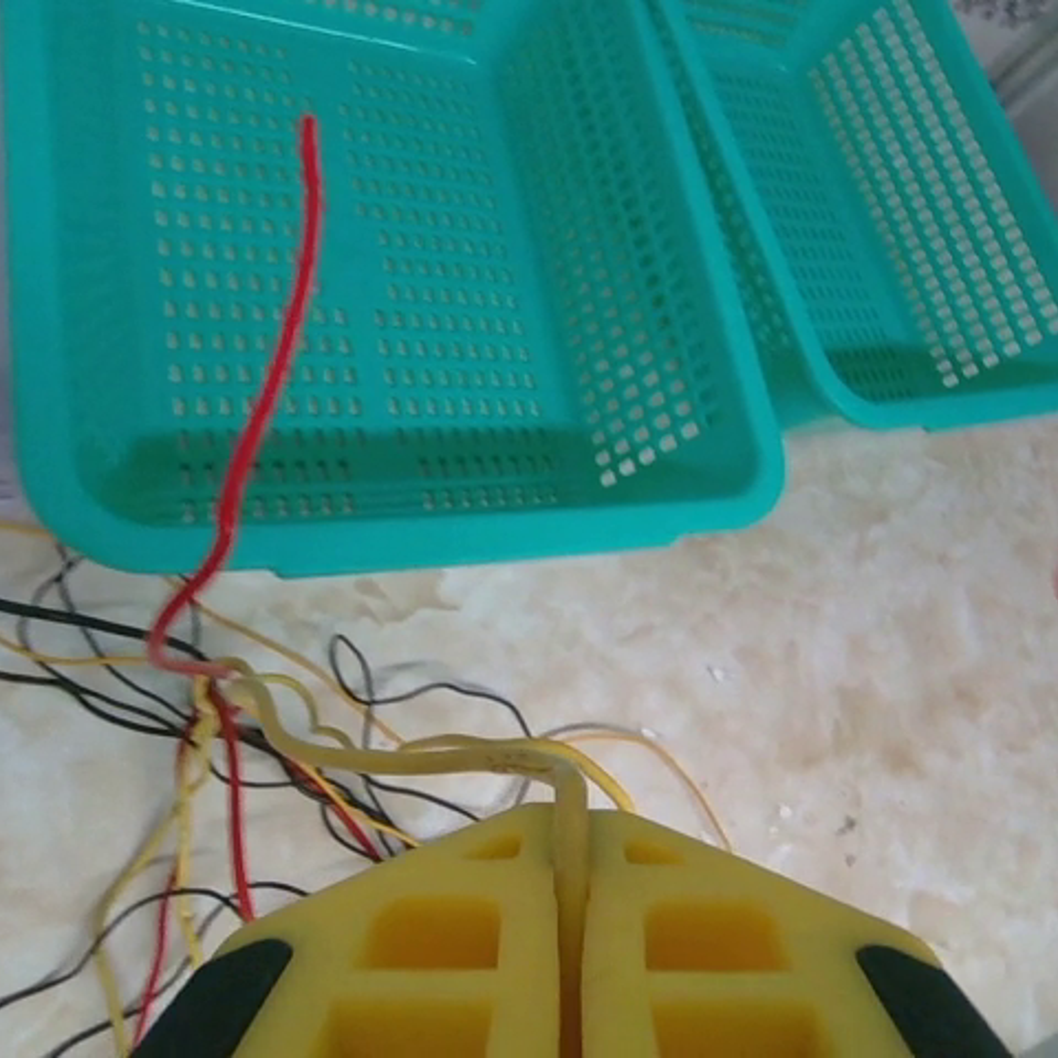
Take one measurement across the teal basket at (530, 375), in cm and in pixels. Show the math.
Actual span ≈ 26.2 cm
Opposite edges: (11, 292), (731, 269)
Span in the image = √((731 - 11)² + (292 - 269)²) = 720 px
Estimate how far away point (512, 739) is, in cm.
36.8
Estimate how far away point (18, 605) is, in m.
0.303
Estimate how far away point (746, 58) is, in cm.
59.4
